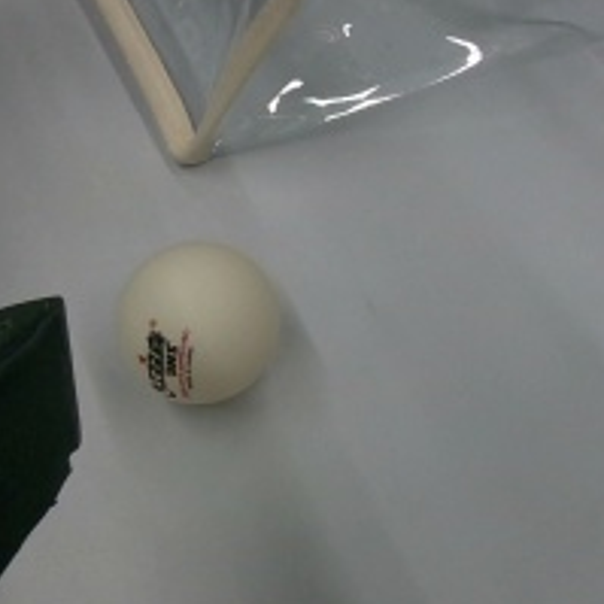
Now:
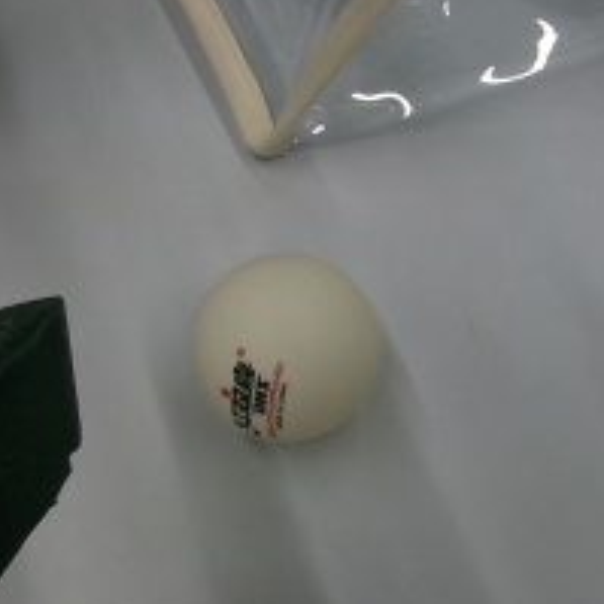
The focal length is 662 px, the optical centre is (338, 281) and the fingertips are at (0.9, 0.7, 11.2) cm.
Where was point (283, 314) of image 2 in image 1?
[190, 291]
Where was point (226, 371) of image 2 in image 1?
[142, 341]
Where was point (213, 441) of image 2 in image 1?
[140, 408]
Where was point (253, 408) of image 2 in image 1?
[166, 371]
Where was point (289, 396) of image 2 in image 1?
[196, 358]
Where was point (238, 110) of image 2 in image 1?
[163, 124]
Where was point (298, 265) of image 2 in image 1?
[208, 252]
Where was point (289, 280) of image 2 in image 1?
[200, 265]
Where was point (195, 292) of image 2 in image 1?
[122, 281]
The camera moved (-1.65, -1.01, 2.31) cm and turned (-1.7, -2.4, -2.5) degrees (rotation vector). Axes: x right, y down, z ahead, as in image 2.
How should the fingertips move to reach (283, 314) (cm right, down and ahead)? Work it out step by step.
Same point in image 1: (190, 291)
Lens distortion: small
Without the rotation = (190, 291) rotated by (1.7, 2.4, 2.5) degrees = (219, 266)
Parallax in x = 219 − 283 = -64 px
Pixels from centre = 219 − 338 = -119 px
Depth = (focal length × move right − pixels from centre × move ahead) ÷ parallax = (662 × (-1.65) − (-119) × 2.31) ÷ (-64) = (-1092.3 − (-274.89)) ÷ (-64) = -817.41 ÷ (-64) = 12.8 cm
Right of the camera = (x − centre x) × depth ÷ focal length = (283 − 338) × 12.8 ÷ 662 = -1.1 cm
Down from the camera = (y − centre y) × depth ÷ focal length = (314 − 281) × 12.8 ÷ 662 = 0.6 cm
Offset = (right, down, depth) − fingertips = (-1.1, 0.6, 12.8) − (0.9, 0.7, 11.2) = (-2.0, -0.1, 1.6) cm
Would the fingertips close on that exact spot? maybe
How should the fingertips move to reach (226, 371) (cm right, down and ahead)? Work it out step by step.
Same point in image 1: (142, 341)
Lens distortion: small
Without the rotation = (142, 341) rotated by (1.7, 2.4, 2.5) degrees = (170, 313)
Parallax in y = 313 − 371 = -58 px
Pixels from centre = 313 − 281 = 32 px
Depth = (focal length × move down − pixels from centre × move ahead) ÷ parallax = (662 × (-1.01) − 32 × 2.31) ÷ (-58) = (-668.62 − 73.92) ÷ (-58) = -742.54 ÷ (-58) = 12.8 cm
Right of the camera = (x − centre x) × depth ÷ focal length = (226 − 338) × 12.8 ÷ 662 = -2.2 cm
Down from the camera = (y − centre y) × depth ÷ focal length = (371 − 281) × 12.8 ÷ 662 = 1.7 cm
Offset = (right, down, depth) − fingertips = (-2.2, 1.7, 12.8) − (0.9, 0.7, 11.2) = (-3.1, 1.0, 1.6) cm
Would the fingertips close on that exact spot? maybe
